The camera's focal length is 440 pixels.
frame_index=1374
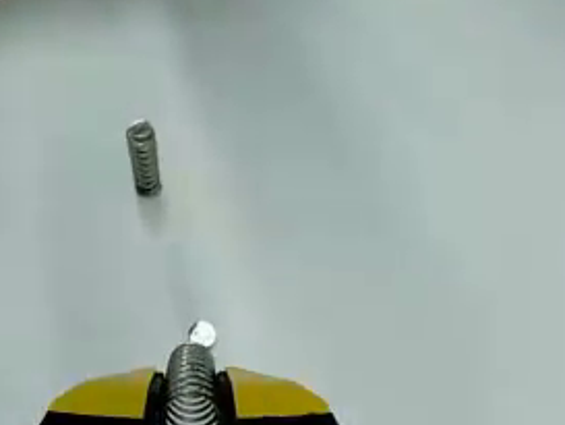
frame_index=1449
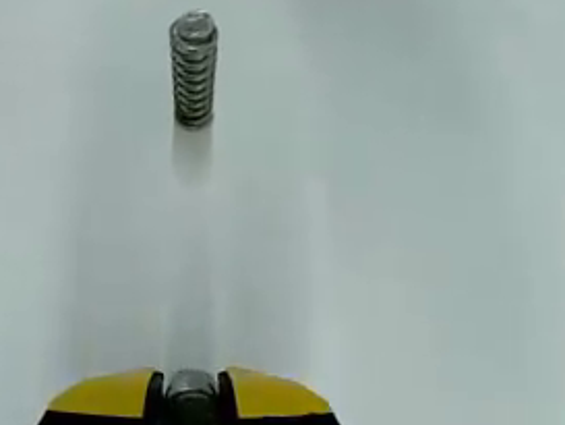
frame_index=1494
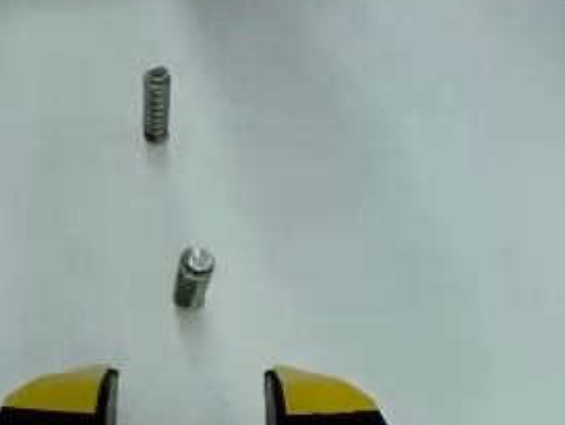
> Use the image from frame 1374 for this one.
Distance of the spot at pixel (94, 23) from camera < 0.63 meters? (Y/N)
Y
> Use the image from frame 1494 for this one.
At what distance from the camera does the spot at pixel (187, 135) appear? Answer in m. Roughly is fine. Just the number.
0.28
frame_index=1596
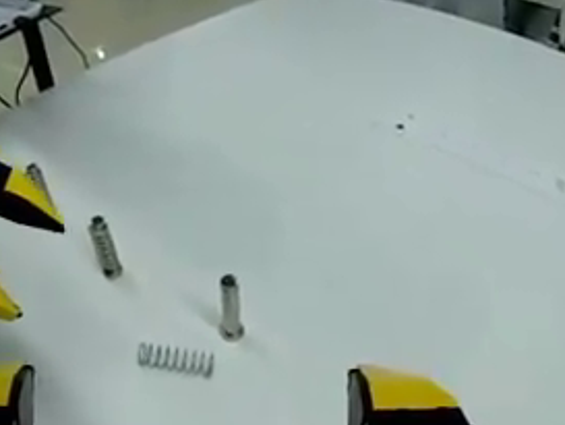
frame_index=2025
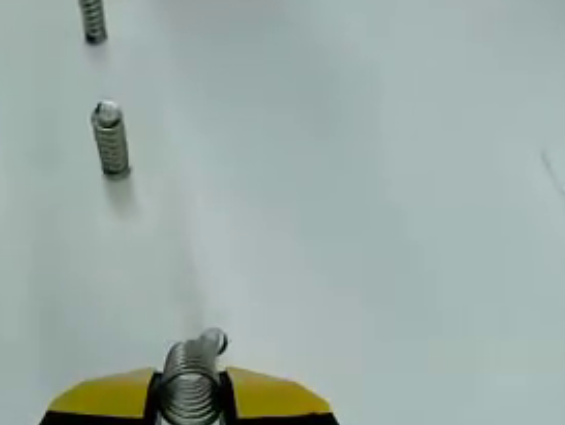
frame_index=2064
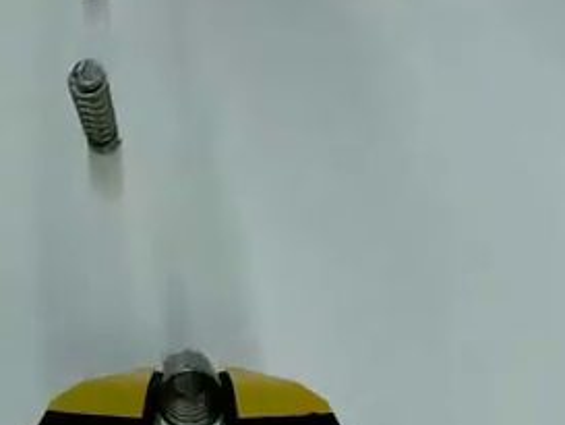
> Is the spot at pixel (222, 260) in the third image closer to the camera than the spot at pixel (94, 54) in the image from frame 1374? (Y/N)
Y
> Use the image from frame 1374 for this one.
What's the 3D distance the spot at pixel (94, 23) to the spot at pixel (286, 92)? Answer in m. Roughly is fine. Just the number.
0.18
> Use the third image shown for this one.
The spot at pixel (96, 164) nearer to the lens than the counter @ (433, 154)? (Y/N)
Y
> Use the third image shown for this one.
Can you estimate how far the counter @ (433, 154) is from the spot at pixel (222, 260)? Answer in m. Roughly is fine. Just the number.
0.19
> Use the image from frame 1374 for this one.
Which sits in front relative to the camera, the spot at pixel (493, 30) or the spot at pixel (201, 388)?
spot at pixel (201, 388)
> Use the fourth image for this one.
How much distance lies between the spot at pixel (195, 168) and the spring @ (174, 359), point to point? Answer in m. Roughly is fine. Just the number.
0.22
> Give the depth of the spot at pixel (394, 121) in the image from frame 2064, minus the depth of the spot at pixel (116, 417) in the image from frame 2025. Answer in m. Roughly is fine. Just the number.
0.16
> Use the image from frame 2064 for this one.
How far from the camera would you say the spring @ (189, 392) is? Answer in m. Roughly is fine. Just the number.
0.11
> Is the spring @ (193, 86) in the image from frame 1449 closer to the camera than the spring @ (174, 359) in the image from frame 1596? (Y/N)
Y
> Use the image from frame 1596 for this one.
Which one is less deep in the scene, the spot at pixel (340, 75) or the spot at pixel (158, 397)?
spot at pixel (158, 397)
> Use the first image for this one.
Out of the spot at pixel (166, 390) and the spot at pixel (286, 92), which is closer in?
spot at pixel (166, 390)
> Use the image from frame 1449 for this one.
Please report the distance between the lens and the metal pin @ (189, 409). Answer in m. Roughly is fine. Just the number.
0.10
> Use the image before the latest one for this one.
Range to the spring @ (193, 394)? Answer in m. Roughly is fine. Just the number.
0.11
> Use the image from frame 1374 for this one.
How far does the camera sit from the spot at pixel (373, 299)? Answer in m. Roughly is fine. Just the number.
0.25
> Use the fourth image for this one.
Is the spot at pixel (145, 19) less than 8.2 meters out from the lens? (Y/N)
Y
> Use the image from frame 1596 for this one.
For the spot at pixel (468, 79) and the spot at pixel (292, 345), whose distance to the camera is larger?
spot at pixel (468, 79)
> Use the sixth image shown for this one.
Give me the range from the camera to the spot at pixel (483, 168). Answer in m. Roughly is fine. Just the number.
0.25
